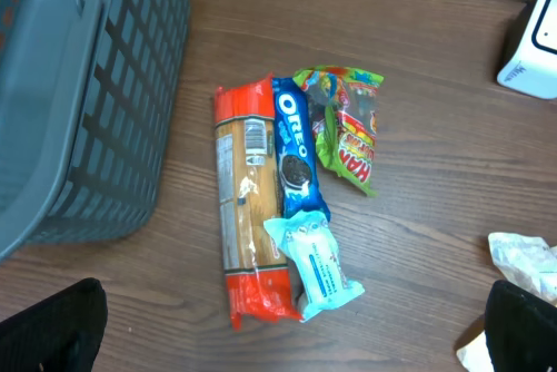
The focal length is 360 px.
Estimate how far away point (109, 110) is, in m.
0.277
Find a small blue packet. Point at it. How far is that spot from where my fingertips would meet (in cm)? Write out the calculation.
Where the fingertips would meet: at (287, 300), depth ≈ 9.5 cm
Small blue packet: at (294, 142), depth ≈ 44.9 cm
Ahead = object depth - fingertip depth = 44.9 - 9.5 = 35.4 cm
Right of the fingertips ≈ 0.4 cm
Down from the fingertips ≈ -7.1 cm
Total distance = √(ahead² + right² + down²) = √(35.4² + 0.4² + (-7.1)²) = 36.1 cm
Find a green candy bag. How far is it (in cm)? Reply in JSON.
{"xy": [340, 88], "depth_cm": 43.3}
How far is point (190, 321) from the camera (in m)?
0.429
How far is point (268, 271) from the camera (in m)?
0.400
